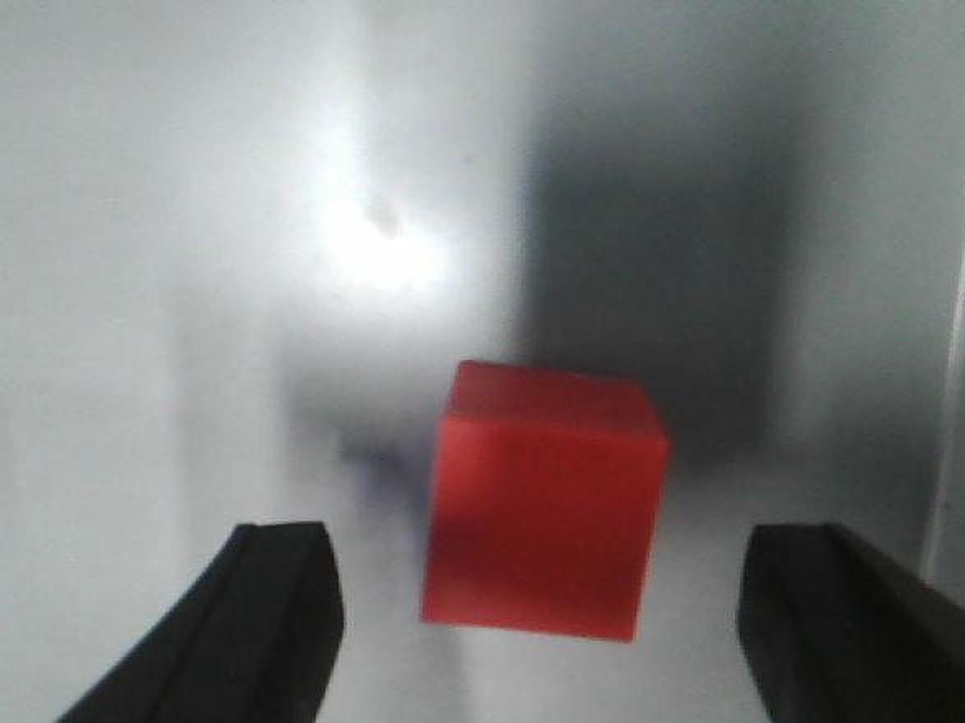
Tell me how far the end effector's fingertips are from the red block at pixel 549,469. 1.5 cm
